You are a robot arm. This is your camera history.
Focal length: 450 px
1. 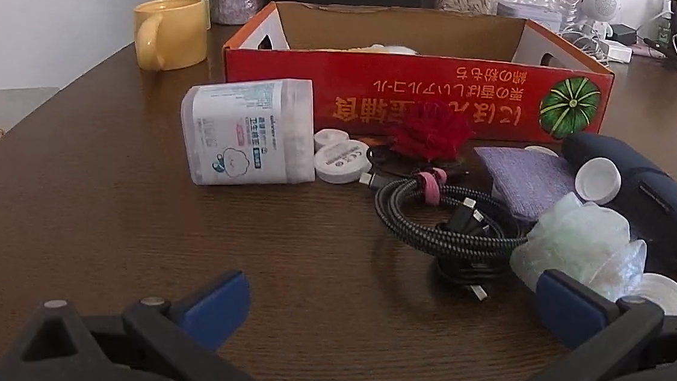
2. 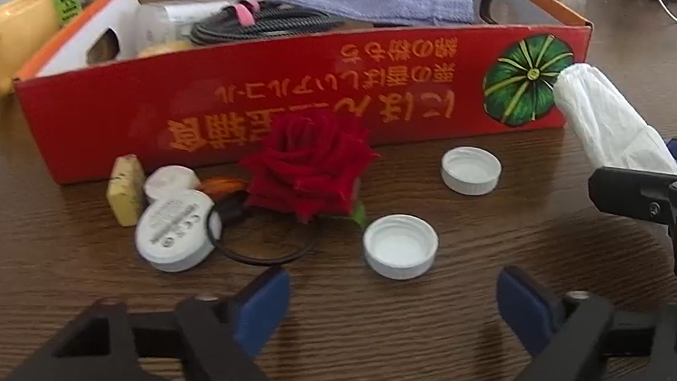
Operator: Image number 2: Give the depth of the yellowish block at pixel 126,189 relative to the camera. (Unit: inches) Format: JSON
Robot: {"estimate_in": 7.4}
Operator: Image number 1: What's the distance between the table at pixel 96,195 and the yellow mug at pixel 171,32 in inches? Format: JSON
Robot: {"estimate_in": 10.7}
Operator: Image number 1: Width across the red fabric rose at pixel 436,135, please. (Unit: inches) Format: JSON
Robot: {"estimate_in": 1.9}
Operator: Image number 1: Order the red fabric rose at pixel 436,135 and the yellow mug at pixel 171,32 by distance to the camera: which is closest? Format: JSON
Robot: {"estimate": "red fabric rose"}
